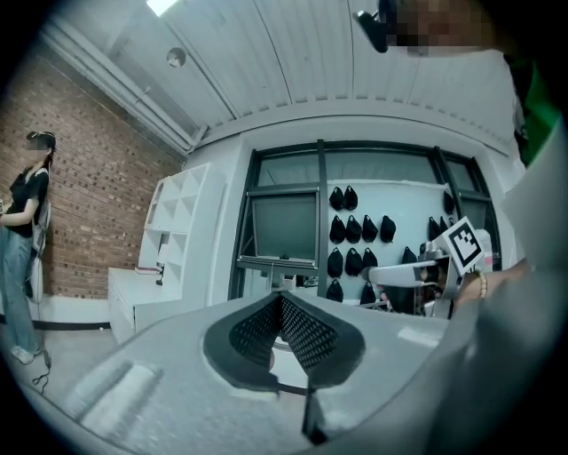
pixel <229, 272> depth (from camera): 132 cm.
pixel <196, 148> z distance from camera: 187 cm.
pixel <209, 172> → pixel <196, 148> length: 140 cm.
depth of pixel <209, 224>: 110 cm.
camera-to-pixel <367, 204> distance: 126 cm.
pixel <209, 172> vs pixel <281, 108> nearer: Pixel <209, 172>.
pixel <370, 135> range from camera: 130 cm.
